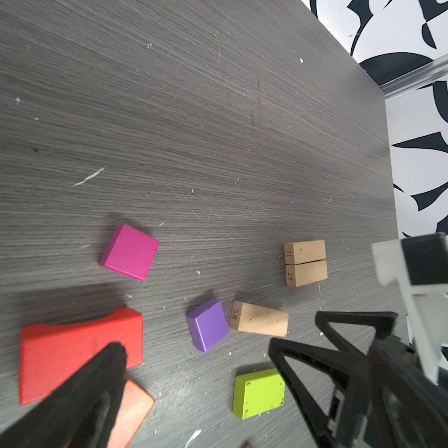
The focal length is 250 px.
If this image were displayed normally, would the magenta cube at (131, 251) show up on the left or right half? Answer in JSON. Answer: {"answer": "left"}
To slide the red block at (56, 347) horizontally in the image until it touches the orange block at (136, 405), which way does the red block at (56, 347) move, right or left? Answer in JSON. Answer: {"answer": "right"}
After a horizontal flip of the picture, would the magenta cube at (131, 251) sit further to the right or left than the lime green block at (260, 386)? Answer in JSON. Answer: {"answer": "right"}
Which image half, left or right, should the arm drop a lid in so it is on the other side from the red block at (56, 347)? Answer in JSON. Answer: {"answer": "right"}
From the camera's viewpoint, should the lime green block at (260, 386) be moved left or right to close the sideways gap to the orange block at (136, 405)? Answer in JSON. Answer: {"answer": "left"}
If a torch held at the camera lights two identical objects, which ends up lit more strongly, the red block at (56, 347) or the purple cube at (208, 327)? Answer in JSON. Answer: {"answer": "the red block"}
